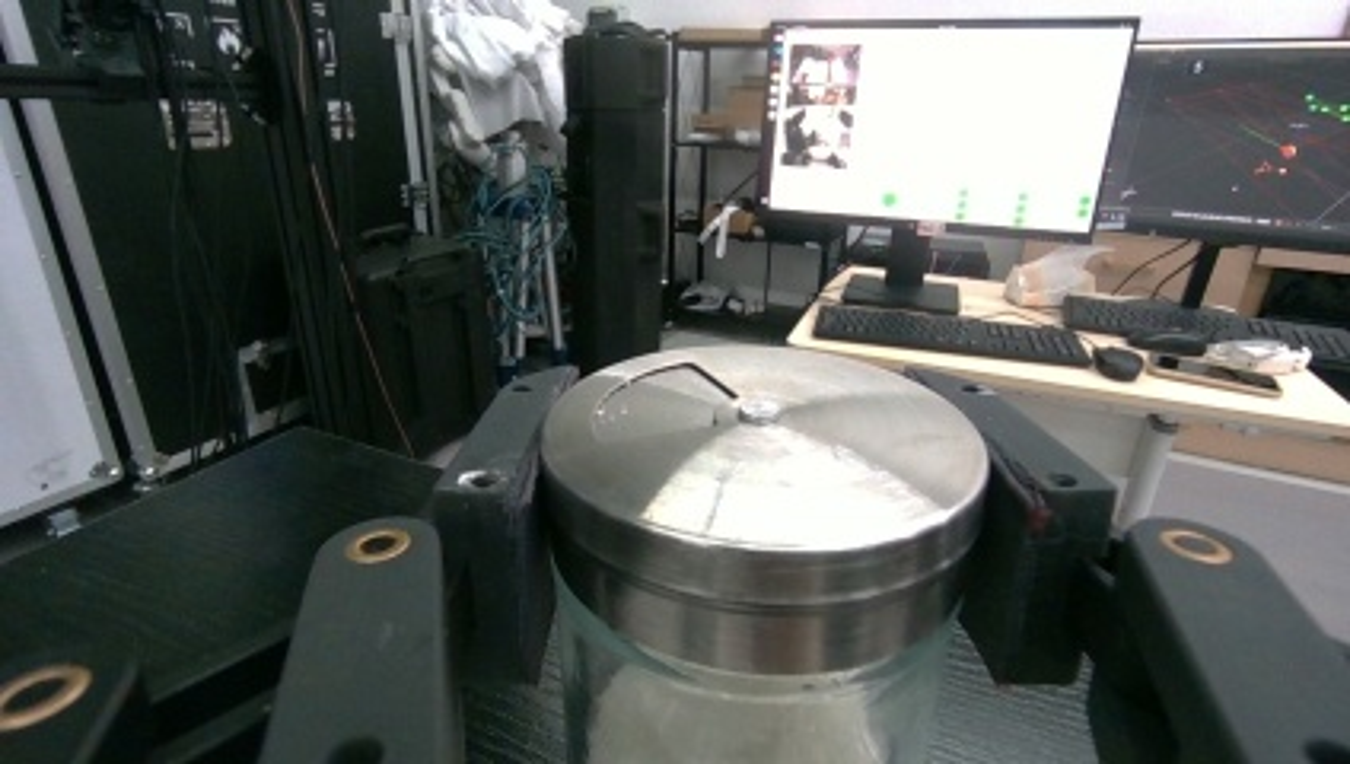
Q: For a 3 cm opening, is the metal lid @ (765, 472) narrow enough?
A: no
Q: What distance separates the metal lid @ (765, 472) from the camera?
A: 2.9 in
